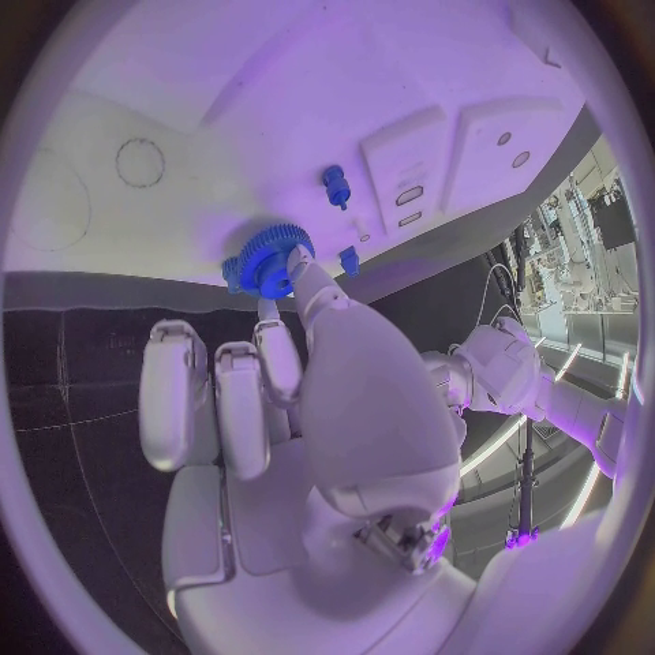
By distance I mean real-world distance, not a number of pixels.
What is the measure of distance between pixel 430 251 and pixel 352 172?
0.285m

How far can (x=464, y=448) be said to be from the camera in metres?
0.935

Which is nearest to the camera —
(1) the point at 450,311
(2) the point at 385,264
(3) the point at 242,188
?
(3) the point at 242,188

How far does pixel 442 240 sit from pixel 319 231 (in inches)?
9.72

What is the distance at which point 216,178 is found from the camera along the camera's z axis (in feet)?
0.243

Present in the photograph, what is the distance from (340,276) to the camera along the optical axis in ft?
0.964

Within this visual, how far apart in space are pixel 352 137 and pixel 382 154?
2.1 cm

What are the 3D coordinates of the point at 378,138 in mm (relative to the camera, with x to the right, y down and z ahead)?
(32, -84, 78)

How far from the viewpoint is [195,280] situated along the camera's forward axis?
0.500ft

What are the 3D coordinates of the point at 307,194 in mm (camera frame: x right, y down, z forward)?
(-9, -71, 111)

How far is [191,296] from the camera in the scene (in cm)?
17.8

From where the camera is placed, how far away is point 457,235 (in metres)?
0.256

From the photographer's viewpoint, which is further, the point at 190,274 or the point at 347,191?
the point at 190,274

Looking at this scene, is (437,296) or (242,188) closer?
(242,188)

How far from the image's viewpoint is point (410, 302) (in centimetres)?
69.2

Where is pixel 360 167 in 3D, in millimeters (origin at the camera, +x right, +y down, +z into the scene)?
(25, -82, 99)

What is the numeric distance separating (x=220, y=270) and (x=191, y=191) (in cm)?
8.9

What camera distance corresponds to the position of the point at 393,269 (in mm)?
360

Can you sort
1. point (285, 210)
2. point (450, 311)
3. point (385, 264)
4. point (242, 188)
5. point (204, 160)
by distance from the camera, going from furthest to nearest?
point (450, 311) > point (385, 264) > point (285, 210) > point (242, 188) > point (204, 160)

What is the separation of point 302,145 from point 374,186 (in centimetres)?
5.9

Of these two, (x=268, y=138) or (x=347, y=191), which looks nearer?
(x=268, y=138)

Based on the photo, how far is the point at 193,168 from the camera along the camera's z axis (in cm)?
6.2

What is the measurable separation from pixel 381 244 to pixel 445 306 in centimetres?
60.9
